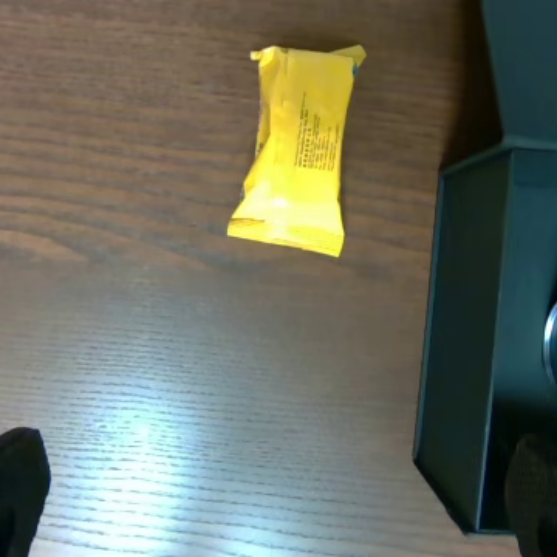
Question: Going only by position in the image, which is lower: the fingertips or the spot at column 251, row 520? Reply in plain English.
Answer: The spot at column 251, row 520 is lower in the image.

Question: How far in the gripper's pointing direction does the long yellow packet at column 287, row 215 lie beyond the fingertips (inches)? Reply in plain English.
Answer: The long yellow packet: 7.6 in.

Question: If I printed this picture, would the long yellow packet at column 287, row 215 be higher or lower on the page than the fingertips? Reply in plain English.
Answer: In the picture, the long yellow packet at column 287, row 215 appears higher than the fingertips.

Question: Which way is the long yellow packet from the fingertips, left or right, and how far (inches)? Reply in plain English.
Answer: 0.3 in right, approximately.

